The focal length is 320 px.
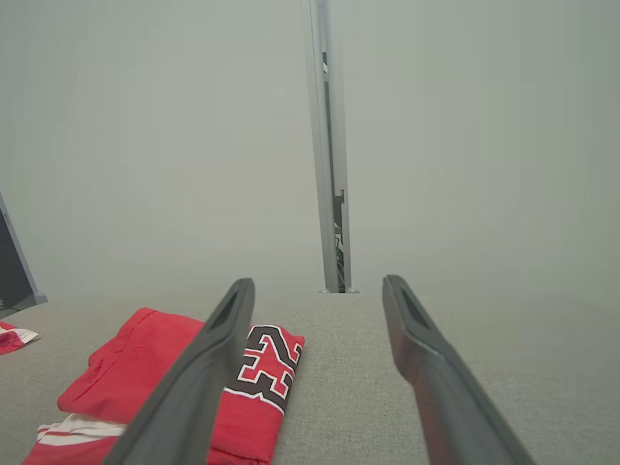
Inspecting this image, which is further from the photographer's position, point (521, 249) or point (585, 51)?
point (521, 249)

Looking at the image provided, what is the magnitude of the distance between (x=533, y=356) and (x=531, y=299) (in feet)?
0.498

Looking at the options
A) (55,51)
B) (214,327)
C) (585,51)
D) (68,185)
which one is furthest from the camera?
(68,185)

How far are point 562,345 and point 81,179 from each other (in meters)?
1.085

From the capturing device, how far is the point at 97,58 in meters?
0.767

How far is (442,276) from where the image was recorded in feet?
2.567

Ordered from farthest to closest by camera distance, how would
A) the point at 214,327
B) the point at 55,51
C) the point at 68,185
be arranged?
the point at 68,185 → the point at 55,51 → the point at 214,327

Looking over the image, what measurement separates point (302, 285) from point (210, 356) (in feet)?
2.577

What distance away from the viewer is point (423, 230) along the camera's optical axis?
0.759 meters

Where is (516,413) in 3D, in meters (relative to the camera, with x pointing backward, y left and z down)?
(-0.265, -0.175, 0.154)

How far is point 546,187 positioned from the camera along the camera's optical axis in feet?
2.232

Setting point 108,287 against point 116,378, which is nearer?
point 116,378

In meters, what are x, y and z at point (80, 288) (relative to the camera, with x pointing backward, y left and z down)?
(-0.987, 0.709, 0.173)

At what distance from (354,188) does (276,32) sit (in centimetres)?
38.1

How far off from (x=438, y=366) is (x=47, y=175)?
1.134 meters

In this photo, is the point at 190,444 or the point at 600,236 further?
the point at 600,236

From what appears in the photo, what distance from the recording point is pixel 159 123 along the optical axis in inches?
31.18

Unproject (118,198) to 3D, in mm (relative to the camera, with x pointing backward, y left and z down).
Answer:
(-873, 520, -92)

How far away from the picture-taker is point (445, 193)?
0.725 meters

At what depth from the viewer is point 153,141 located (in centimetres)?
80.9

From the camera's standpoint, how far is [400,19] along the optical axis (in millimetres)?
642

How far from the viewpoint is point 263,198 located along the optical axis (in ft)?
2.639

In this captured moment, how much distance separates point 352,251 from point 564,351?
19.95 inches
